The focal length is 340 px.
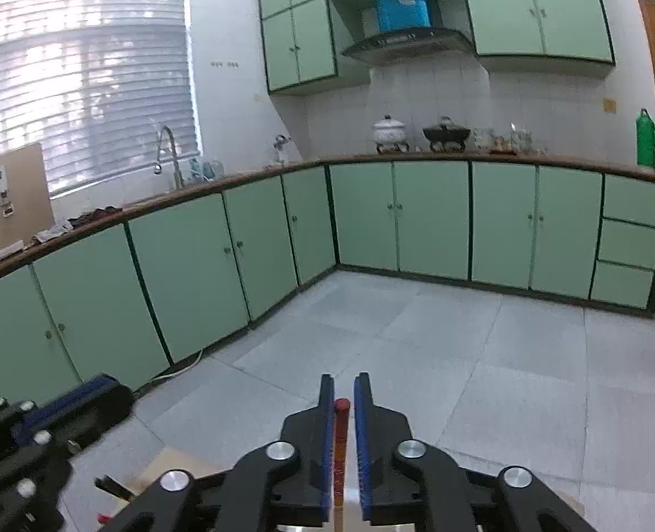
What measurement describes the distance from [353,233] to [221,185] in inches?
40.35

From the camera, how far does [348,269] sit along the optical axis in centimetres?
244.4

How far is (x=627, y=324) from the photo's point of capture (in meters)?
1.273

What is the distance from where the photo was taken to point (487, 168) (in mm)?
1619

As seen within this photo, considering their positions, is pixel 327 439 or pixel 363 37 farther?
pixel 363 37

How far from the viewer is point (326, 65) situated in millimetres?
2037

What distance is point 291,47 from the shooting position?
212.2 cm

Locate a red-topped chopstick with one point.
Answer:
(340, 465)

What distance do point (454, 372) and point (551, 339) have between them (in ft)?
1.785

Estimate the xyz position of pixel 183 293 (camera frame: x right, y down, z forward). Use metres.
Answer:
(-0.650, 0.114, 1.446)

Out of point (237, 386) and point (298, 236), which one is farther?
point (298, 236)

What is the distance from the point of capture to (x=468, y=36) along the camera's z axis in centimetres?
178.1

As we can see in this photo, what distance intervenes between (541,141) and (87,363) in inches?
107.78

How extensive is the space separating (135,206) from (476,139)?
1.808 metres

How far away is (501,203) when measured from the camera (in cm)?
164.1

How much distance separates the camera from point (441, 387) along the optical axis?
117.7 centimetres

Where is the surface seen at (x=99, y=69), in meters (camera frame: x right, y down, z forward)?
(-1.267, -1.114, 1.347)
